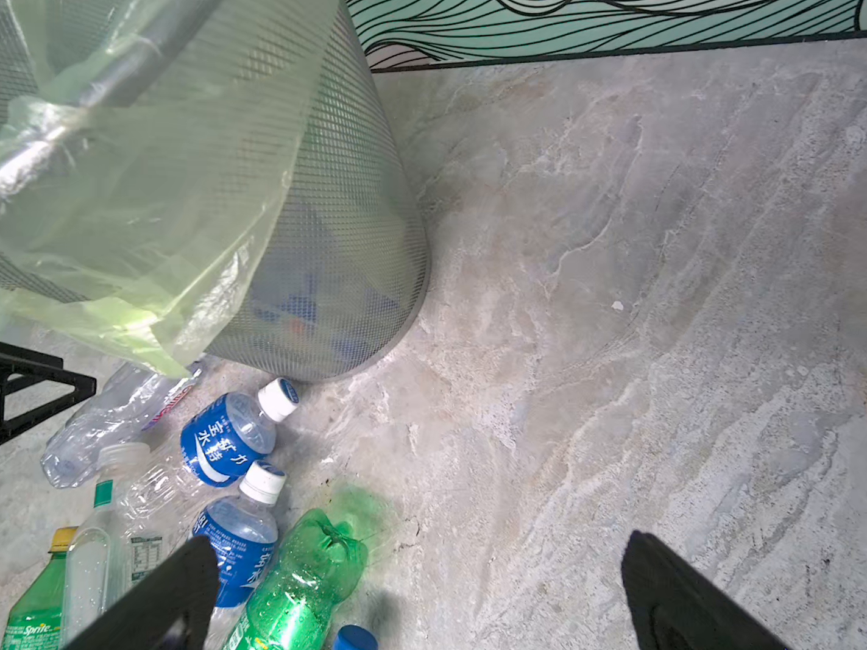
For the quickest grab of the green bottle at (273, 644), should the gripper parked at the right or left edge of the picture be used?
left

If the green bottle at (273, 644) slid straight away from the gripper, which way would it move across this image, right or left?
left

